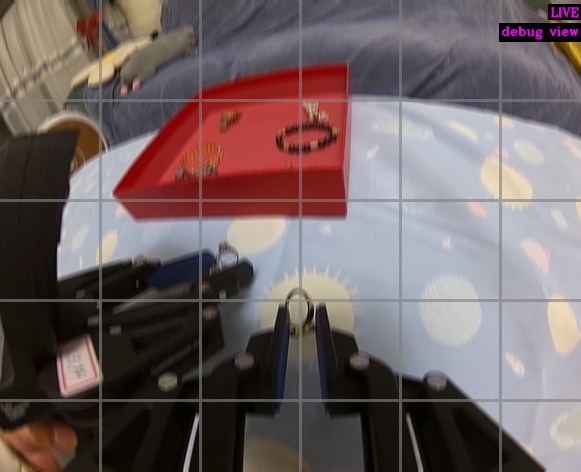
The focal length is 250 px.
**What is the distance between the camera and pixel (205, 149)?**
306mm

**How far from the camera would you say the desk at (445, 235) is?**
163mm

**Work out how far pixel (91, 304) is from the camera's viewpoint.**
98mm

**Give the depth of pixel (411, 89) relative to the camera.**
593mm

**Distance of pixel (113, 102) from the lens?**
876mm

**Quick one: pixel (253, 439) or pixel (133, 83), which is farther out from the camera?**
Pixel (133, 83)

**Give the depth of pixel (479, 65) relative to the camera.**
462mm

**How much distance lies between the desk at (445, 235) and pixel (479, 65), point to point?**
751mm

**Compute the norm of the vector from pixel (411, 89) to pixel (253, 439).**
826mm

